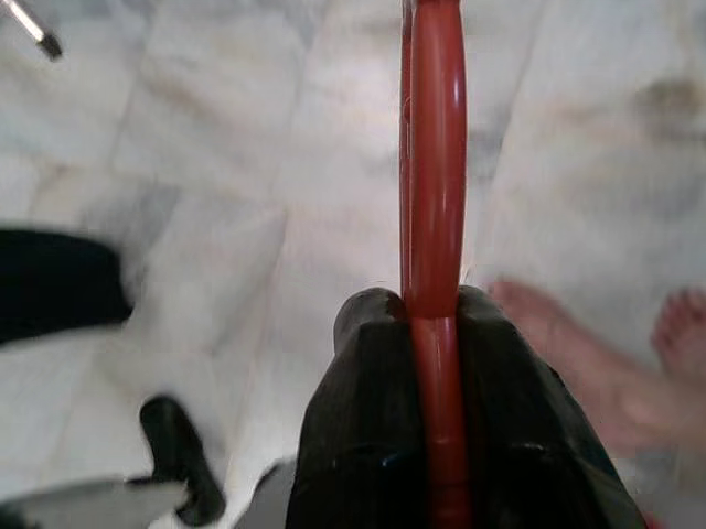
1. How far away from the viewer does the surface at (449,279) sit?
About 7.2cm
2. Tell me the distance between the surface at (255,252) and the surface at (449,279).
About 63.0cm
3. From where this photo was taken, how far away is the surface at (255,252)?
About 68.0cm
